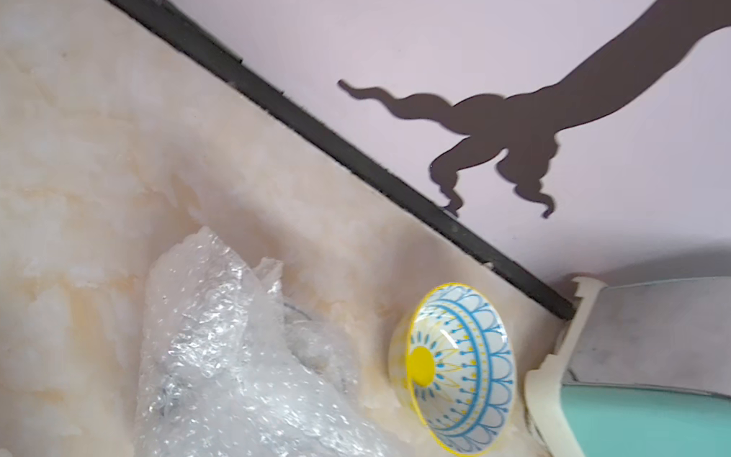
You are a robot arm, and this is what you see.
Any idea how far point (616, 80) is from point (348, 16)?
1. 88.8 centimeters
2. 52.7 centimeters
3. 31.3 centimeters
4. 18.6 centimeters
4

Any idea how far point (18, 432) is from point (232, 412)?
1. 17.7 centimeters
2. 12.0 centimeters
2

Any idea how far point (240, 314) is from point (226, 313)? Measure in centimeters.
0.7 centimeters

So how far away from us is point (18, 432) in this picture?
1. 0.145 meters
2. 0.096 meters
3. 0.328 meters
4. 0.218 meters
4

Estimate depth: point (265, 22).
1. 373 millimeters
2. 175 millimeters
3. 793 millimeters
1

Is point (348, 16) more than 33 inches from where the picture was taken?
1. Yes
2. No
2

